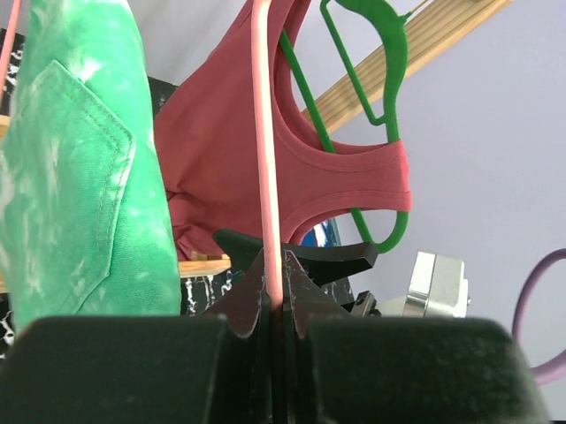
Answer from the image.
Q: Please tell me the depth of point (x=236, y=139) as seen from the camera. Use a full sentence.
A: The picture puts point (x=236, y=139) at a depth of 49.2cm.
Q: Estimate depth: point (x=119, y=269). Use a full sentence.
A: The distance from the camera to point (x=119, y=269) is 12.1cm.
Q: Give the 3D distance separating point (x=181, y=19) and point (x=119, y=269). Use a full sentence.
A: The direct distance between point (x=181, y=19) and point (x=119, y=269) works out to 65.6cm.
